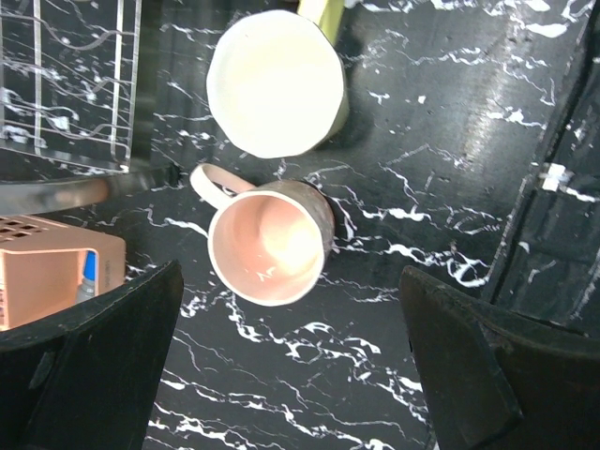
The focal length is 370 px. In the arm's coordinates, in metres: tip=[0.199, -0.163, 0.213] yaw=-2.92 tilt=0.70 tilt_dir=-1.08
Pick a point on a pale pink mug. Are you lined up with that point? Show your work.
Pale pink mug: pixel (272, 230)
Spot straight below the gripper: (339, 205)
Error right in the image ≈ -0.063 m
Error up in the image ≈ -0.026 m
Image right, in the arm's axes = (cos(yaw), sin(yaw)) = (cos(-2.92), sin(-2.92)) = (-0.976, -0.220)
Image up, in the arm's axes = (-sin(yaw), cos(yaw)) = (0.220, -0.976)
Move = error right · image right + error up · image up = -0.063 · (-0.976, -0.220) + (-0.026) · (0.220, -0.976) = (0.056, 0.039) m
Target = tip + move = (0.199, -0.163) + (0.056, 0.039) = (0.255, -0.124) m
Length of the move = √(0.056² + 0.039²) = 0.068 m
Lined up (within 0.02 m)? 0.068 ≥ 0.02, so no
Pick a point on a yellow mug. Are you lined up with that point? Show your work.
Yellow mug: pixel (276, 79)
Spot straight below the gripper: (339, 205)
Error right in the image ≈ -0.027 m
Error up in the image ≈ 0.090 m
Image right, in the arm's axes = (cos(yaw), sin(yaw)) = (cos(-2.92), sin(-2.92)) = (-0.976, -0.220)
Image up, in the arm's axes = (-sin(yaw), cos(yaw)) = (0.220, -0.976)
Move = error right · image right + error up · image up = -0.027 · (-0.976, -0.220) + 0.090 · (0.220, -0.976) = (0.046, -0.082) m
Target = tip + move = (0.199, -0.163) + (0.046, -0.082) = (0.245, -0.245) m
Length of the move = √(0.046² + (-0.082)²) = 0.094 m
Lined up (within 0.02 m)? 0.094 ≥ 0.02, so no
